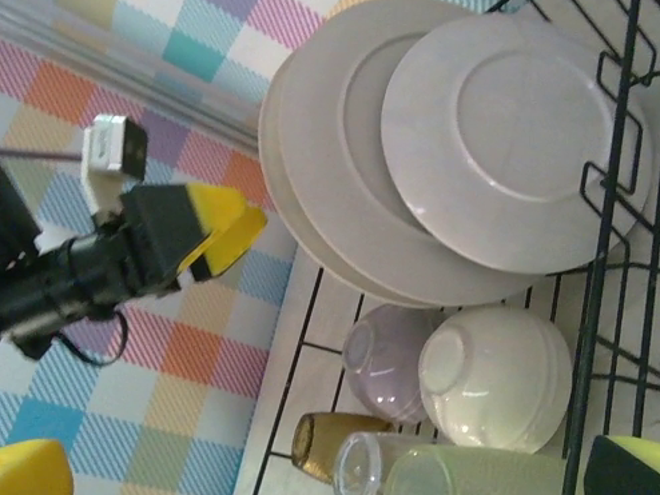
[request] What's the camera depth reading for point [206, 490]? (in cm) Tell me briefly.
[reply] Approximately 83.8 centimeters.
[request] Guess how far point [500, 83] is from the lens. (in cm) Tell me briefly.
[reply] I'd estimate 35.4 centimeters.
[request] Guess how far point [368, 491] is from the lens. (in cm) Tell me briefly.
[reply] Close to 36.6 centimeters.
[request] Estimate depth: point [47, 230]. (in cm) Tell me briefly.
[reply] It's roughly 81.7 centimeters from the lens.
